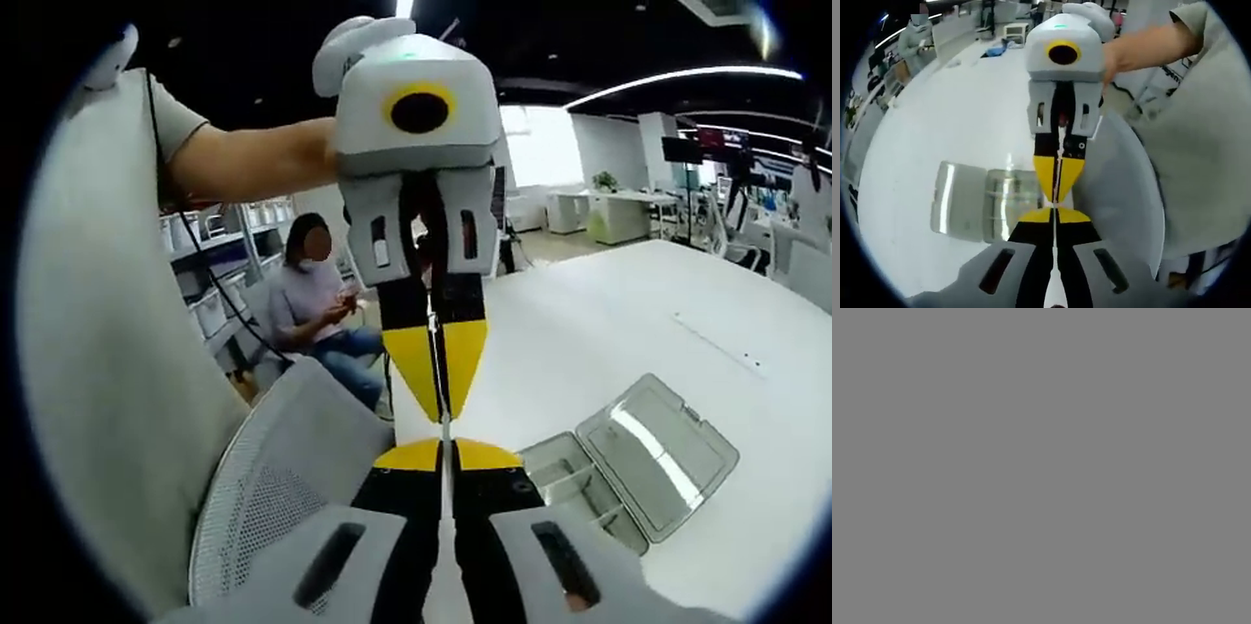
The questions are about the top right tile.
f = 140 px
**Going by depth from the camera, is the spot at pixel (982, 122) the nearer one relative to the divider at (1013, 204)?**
nope

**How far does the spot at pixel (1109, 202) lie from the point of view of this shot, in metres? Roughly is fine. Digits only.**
0.28

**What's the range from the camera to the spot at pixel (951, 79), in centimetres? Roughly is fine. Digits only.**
53

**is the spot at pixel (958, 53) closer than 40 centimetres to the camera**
nope

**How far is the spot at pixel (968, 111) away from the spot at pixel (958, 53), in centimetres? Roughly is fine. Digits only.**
95

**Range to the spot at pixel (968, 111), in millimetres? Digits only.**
419

